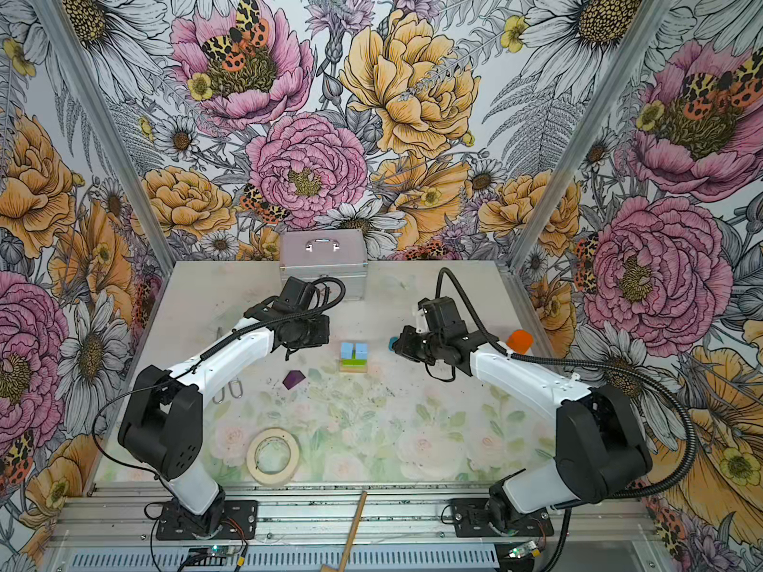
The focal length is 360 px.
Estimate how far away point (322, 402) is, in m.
0.921
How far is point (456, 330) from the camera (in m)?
0.703
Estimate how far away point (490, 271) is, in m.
1.242
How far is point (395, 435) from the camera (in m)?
0.872
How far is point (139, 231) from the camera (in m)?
1.071
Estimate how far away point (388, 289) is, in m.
1.174
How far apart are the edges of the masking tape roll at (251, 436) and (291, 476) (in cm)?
12.6
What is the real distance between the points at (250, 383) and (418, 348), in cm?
44.8
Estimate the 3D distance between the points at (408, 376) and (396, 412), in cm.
10.8
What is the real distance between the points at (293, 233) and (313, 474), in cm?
69.2
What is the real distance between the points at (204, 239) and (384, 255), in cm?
60.7
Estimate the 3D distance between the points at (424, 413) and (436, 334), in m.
0.261
